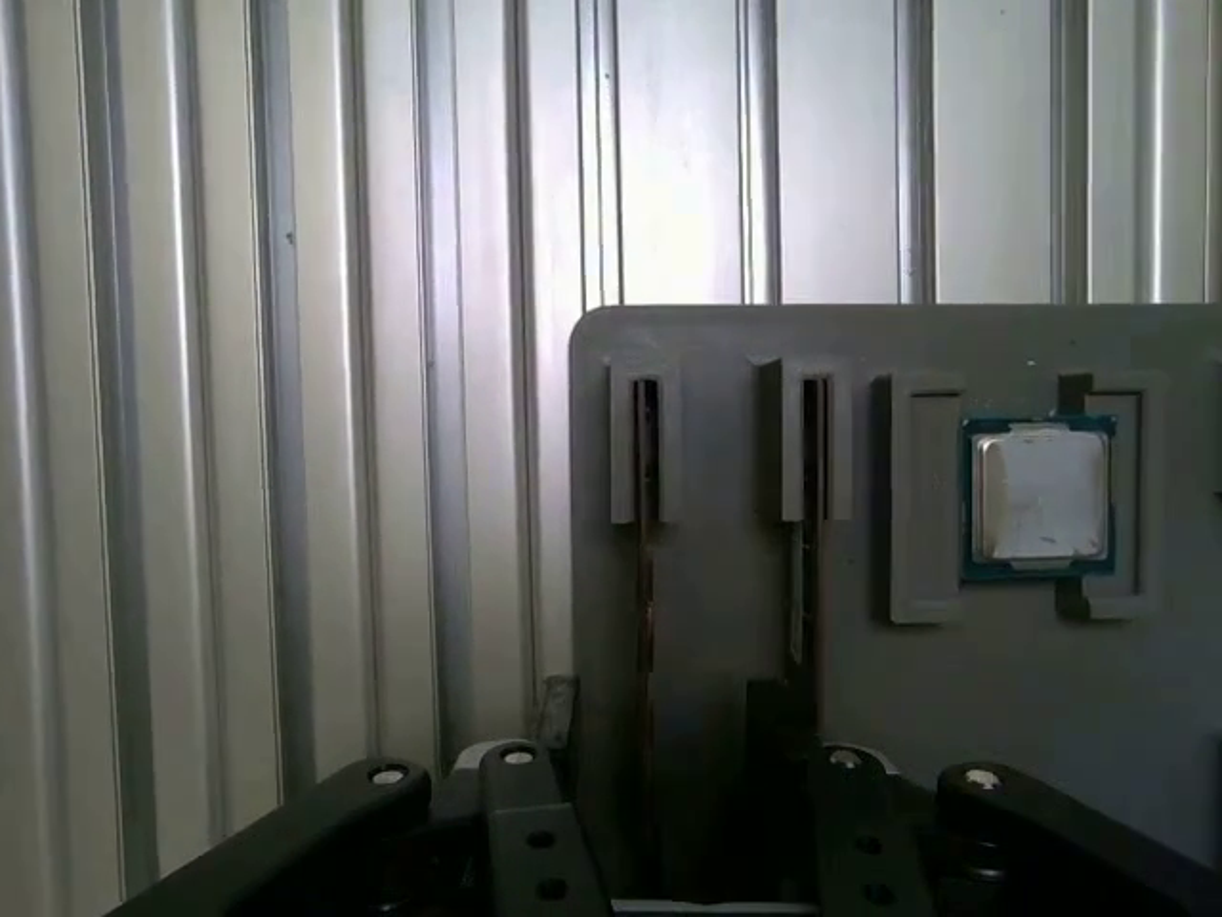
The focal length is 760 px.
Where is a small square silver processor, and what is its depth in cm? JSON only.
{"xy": [1041, 478], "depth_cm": 17.0}
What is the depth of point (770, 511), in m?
0.178
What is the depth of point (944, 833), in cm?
9.9
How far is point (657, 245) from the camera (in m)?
0.184
